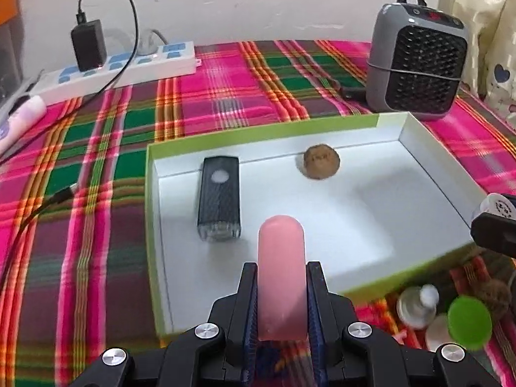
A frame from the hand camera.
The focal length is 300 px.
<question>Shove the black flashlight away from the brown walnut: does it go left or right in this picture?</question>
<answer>left</answer>
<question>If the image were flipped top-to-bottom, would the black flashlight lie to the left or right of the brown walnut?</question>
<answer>left</answer>
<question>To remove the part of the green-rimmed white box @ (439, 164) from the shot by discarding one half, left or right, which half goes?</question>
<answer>right</answer>
